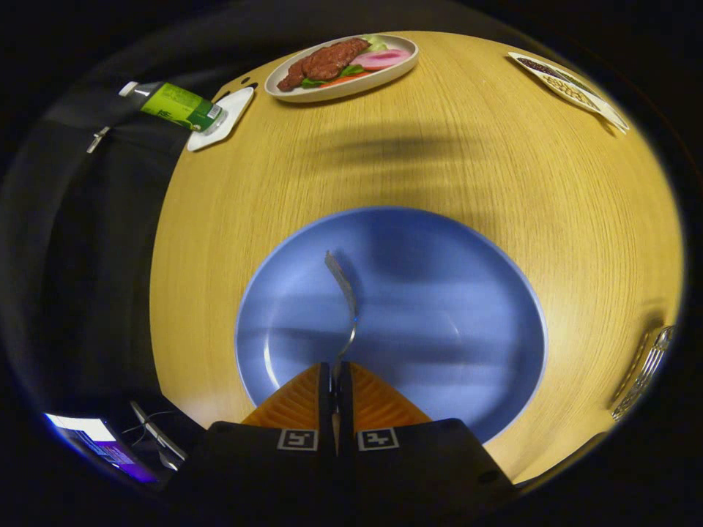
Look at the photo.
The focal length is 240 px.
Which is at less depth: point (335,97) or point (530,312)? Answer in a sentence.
Point (530,312) is nearer the lens.
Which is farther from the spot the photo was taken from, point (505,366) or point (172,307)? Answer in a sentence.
Point (172,307) is farther.
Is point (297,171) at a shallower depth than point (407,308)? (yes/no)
no
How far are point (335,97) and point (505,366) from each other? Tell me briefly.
approx 11.7 in
